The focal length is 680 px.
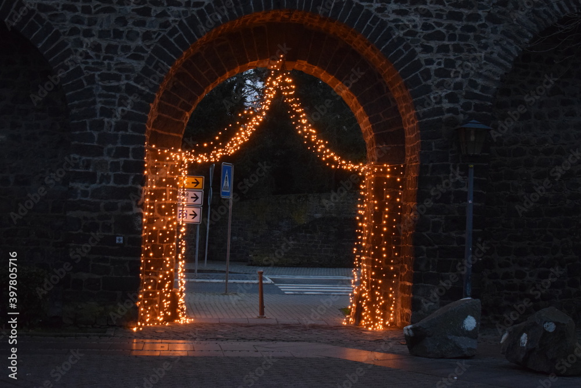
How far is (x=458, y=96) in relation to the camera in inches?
370

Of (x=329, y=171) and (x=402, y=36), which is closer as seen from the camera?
(x=402, y=36)

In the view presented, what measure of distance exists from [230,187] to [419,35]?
652 centimetres

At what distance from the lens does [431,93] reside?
9.43 meters

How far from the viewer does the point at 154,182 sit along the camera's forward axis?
964cm

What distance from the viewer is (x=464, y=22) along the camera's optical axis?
373 inches

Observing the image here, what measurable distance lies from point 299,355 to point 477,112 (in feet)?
14.2

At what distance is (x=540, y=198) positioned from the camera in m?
10.3

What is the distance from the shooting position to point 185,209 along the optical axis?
1448 cm

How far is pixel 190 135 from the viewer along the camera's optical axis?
78.7 feet

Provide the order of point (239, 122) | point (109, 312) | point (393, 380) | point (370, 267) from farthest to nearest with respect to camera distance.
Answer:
point (239, 122)
point (370, 267)
point (109, 312)
point (393, 380)

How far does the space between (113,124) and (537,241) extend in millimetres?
6392

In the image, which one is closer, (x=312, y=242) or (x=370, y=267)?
(x=370, y=267)

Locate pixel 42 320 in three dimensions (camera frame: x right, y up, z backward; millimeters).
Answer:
(-3241, -1653, -8891)

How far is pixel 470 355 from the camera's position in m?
7.39

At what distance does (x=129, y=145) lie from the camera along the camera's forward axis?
29.3ft

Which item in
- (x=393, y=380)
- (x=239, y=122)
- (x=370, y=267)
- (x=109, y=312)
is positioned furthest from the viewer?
(x=239, y=122)

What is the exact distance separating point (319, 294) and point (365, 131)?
612cm

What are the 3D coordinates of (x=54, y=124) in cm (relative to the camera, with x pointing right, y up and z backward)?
(-336, 99, -968)

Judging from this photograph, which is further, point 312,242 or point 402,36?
point 312,242

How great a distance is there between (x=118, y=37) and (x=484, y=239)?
5.91m

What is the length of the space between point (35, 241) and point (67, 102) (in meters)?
2.13

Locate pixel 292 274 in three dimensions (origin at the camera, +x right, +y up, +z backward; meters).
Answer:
(0.06, -2.48, -20.89)
